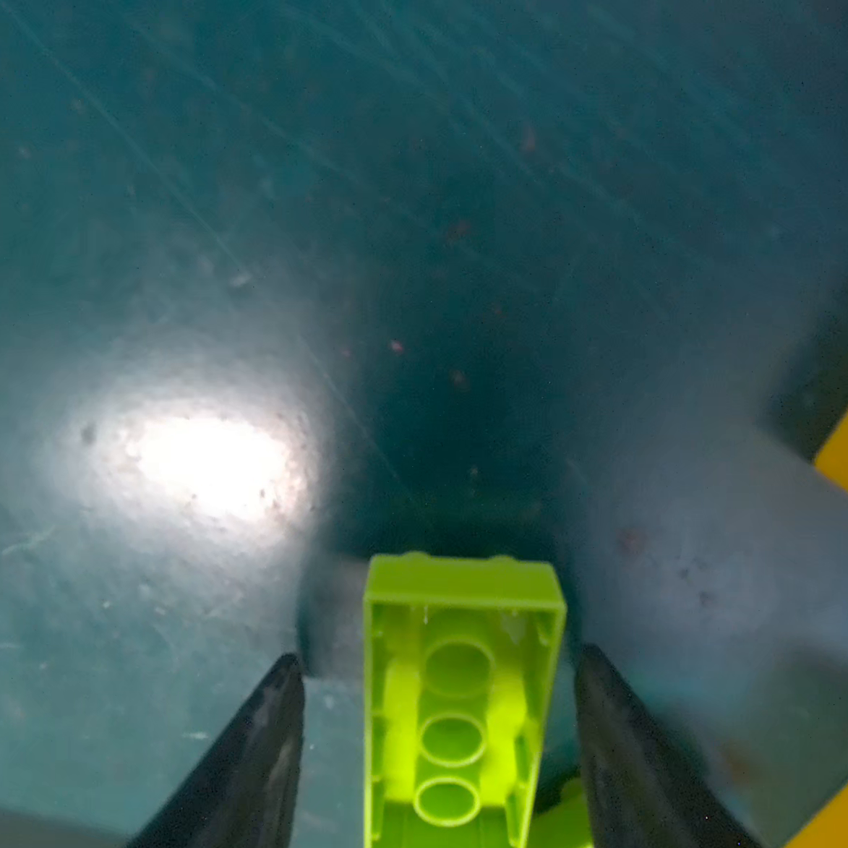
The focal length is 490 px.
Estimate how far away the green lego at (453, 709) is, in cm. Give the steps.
Physical span ≈ 3.2 cm
Opposite edges: (365, 708), (546, 712)
Span in pixels = √((546 - 365)² + (712 - 708)²) = 181 px
Depth = focal length · physical span / span in pixels = 490 · 3.2 / 181 = 8.7 cm
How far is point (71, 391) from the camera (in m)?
0.080
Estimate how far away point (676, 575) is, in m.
0.091
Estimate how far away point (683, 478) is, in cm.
8.5
